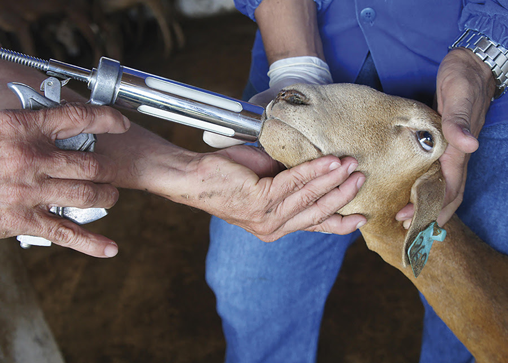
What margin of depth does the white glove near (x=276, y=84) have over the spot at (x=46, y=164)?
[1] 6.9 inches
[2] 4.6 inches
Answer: 1
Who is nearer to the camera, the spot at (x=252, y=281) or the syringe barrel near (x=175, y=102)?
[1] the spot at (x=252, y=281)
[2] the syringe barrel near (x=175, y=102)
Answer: 2
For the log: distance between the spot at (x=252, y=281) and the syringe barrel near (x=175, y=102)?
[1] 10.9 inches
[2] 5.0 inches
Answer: 1
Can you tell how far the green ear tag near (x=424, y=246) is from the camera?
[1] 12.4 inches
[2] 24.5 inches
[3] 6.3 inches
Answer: 2
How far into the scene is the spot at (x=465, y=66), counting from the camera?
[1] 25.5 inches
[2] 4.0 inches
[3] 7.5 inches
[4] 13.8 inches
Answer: 1
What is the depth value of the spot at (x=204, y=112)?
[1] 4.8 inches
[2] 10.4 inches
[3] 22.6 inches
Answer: 3
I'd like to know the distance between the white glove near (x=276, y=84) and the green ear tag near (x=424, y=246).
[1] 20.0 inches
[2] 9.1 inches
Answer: 2
